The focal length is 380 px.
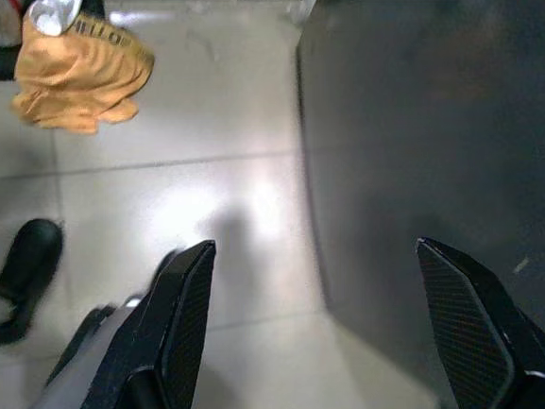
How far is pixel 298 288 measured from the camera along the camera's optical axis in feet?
2.196

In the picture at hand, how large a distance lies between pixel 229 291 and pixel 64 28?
47.6 cm

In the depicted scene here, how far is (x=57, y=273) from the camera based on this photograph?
0.612m

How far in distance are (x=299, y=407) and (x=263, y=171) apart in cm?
41.2

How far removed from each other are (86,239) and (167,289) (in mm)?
604

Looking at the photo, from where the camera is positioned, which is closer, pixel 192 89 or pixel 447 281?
pixel 447 281

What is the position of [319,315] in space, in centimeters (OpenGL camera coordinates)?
(8.3, -19.6, -67.2)

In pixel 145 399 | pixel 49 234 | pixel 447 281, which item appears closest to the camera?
pixel 145 399

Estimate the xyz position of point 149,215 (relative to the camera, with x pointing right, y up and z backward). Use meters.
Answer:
(-0.204, -0.019, -0.635)

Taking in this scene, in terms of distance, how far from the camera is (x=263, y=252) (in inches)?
26.09

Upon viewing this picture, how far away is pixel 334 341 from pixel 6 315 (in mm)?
512

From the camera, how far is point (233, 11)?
0.667m

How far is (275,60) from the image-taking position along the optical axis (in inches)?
26.63

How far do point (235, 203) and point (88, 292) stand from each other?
277 mm

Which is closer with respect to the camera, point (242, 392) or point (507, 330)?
point (507, 330)

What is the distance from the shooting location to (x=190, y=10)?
655 mm

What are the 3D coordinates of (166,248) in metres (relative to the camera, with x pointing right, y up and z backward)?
(-0.176, -0.074, -0.638)

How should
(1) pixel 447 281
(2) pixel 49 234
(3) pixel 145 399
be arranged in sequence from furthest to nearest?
(2) pixel 49 234
(1) pixel 447 281
(3) pixel 145 399

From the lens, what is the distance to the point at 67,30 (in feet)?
1.834

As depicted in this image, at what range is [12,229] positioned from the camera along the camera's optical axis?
0.603 meters

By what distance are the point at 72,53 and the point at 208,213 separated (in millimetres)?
315

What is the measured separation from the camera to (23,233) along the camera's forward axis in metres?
0.587
